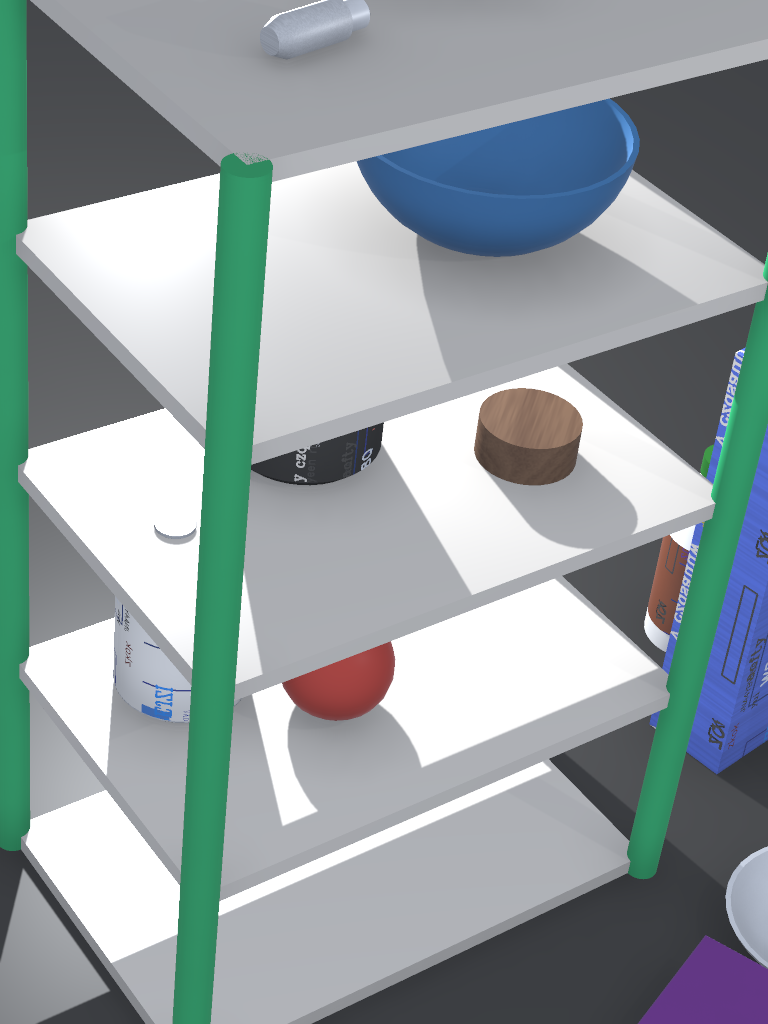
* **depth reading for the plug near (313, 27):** 0.896 m
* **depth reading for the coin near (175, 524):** 1.086 m
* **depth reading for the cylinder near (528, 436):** 1.136 m
